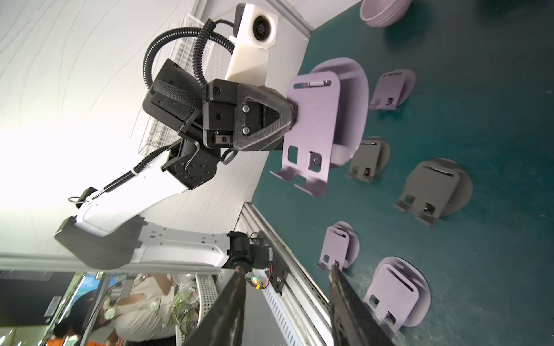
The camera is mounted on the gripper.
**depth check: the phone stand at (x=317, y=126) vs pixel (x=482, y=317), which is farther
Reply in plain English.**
That's pixel (x=482, y=317).

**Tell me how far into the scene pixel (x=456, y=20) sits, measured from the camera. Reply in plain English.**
0.352 m or so.

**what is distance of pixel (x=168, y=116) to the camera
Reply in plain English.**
Depth: 0.244 m.

